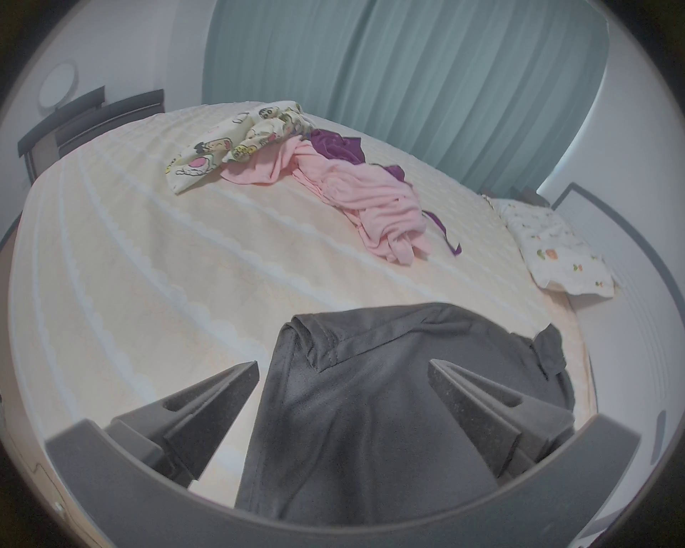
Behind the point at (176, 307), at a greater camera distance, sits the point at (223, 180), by 13 centimetres.
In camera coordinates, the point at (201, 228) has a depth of 18 centimetres.
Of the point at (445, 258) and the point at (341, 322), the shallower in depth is the point at (341, 322).
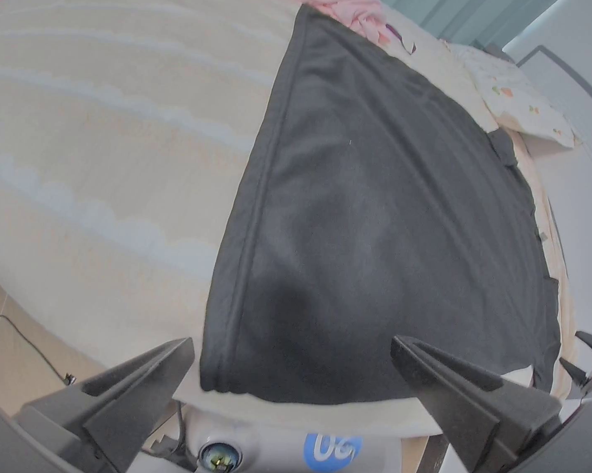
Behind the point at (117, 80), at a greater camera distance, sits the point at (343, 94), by 7 centimetres.
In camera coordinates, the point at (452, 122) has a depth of 27 centimetres.
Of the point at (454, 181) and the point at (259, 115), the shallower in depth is the point at (259, 115).
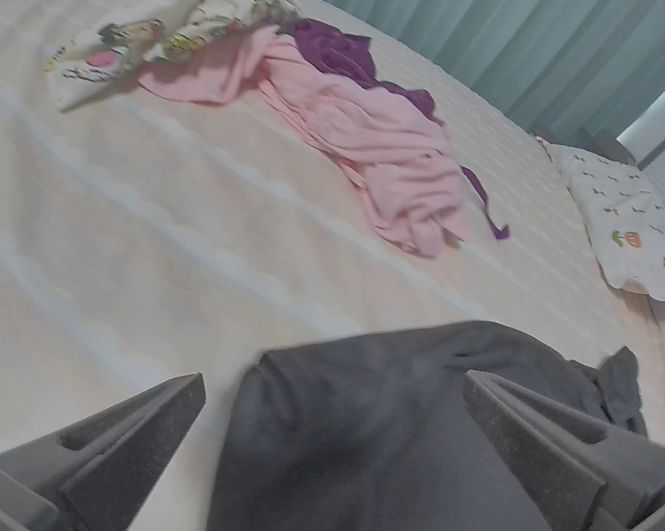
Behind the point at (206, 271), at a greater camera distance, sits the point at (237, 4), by 4 centimetres.
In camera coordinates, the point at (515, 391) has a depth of 7 centimetres.
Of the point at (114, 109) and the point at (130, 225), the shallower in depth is the point at (130, 225).
